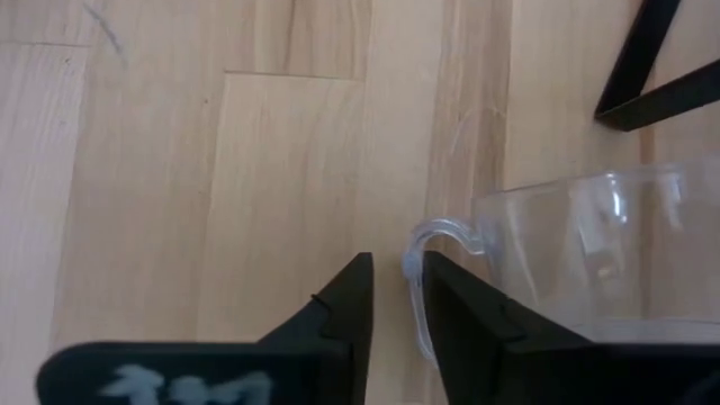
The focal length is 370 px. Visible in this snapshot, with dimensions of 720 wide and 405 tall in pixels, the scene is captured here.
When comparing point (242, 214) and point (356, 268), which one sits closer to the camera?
point (356, 268)

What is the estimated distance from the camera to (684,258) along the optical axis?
111 mm

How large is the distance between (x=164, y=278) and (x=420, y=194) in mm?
86

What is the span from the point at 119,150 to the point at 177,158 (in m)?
0.02

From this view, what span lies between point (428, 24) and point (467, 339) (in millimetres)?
97

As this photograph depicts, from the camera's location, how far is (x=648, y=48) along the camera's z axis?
0.12 m

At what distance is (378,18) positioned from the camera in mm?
118

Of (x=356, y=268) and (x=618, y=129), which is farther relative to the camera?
(x=618, y=129)

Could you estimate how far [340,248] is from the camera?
0.376 ft

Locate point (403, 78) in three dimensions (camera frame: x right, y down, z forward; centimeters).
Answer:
(1.3, -4.0, 11.7)

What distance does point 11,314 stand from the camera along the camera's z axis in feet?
0.38

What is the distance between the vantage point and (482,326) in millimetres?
64

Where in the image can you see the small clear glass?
(585, 248)

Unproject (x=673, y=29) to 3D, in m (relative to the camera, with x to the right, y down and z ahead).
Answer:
(0.100, -0.056, 0.116)

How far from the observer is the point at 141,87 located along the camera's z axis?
4.69 inches

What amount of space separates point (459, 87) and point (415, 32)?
0.076 feet

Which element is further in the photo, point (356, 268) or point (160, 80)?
point (160, 80)

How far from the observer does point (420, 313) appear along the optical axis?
113 mm
